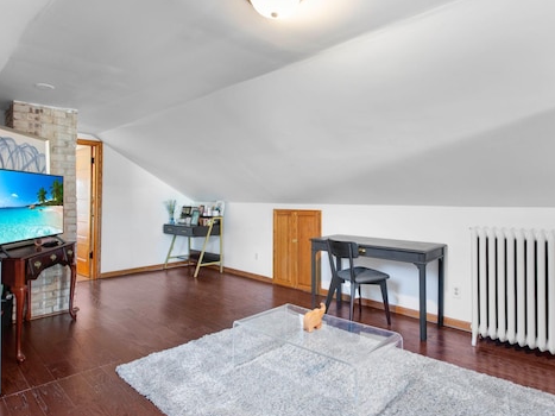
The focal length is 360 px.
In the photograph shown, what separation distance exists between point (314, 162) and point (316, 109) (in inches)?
32.2

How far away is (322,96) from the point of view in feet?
9.05

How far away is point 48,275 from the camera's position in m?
3.75

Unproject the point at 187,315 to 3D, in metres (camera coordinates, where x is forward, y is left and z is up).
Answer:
(3.66, 0.91, -1.08)

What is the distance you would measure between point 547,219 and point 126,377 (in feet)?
10.9

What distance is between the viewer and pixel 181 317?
3.59 m

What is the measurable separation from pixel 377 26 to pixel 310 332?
1.95m

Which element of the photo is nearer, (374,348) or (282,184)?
(374,348)

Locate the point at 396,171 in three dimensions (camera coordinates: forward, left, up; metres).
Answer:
(3.28, -1.08, 0.33)

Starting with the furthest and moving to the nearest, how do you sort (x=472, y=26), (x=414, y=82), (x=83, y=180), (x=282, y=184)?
(x=83, y=180), (x=282, y=184), (x=414, y=82), (x=472, y=26)

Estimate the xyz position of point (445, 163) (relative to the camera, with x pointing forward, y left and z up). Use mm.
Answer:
(2912, -1354, 360)

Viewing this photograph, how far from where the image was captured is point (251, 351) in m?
2.80

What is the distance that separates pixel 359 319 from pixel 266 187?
1986 mm

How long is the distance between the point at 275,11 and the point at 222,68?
3.29 feet

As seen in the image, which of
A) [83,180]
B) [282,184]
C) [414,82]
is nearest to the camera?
[414,82]

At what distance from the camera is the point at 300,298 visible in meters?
4.36

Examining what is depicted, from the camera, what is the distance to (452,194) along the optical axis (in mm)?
3228

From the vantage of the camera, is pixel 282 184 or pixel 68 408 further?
pixel 282 184

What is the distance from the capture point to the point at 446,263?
343 centimetres

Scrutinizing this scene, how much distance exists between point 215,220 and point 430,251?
137 inches

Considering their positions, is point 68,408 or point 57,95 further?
point 57,95

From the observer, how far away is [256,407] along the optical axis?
6.67 ft

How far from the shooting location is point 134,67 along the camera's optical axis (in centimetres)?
267
